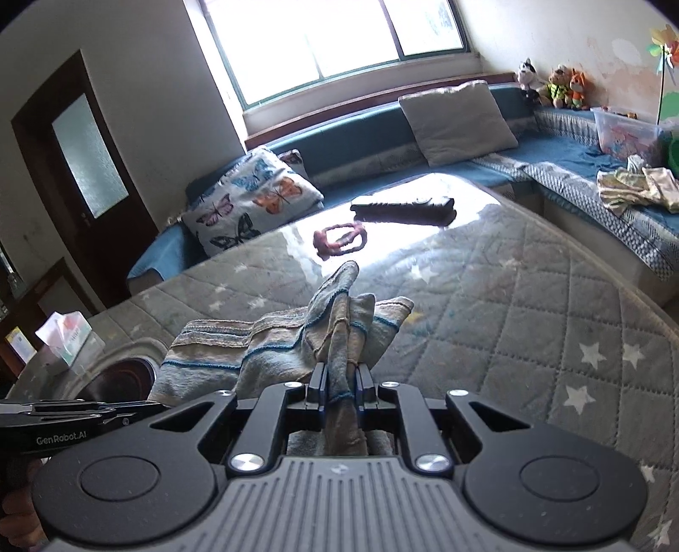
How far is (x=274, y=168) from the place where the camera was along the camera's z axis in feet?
4.97

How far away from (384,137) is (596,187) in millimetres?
1189

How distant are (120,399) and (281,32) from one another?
2.76 m

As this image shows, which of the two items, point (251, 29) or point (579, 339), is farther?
point (251, 29)

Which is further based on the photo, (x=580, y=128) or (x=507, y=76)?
(x=507, y=76)

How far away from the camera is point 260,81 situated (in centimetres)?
209.6

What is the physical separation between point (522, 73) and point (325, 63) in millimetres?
1546

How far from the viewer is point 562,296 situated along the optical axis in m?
0.22

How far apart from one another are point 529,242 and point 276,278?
0.31 metres

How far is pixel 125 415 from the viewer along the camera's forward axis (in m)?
0.16

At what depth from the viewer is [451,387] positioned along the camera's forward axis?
20.1 cm

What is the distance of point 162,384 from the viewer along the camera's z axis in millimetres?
215

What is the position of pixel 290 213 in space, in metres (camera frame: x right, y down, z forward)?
(-0.232, -0.380, 1.450)

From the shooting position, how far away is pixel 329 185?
1.77 metres

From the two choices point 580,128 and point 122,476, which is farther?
point 580,128

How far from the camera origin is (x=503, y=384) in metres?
0.19

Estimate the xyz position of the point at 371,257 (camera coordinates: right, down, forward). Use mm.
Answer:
(38, -43, 371)
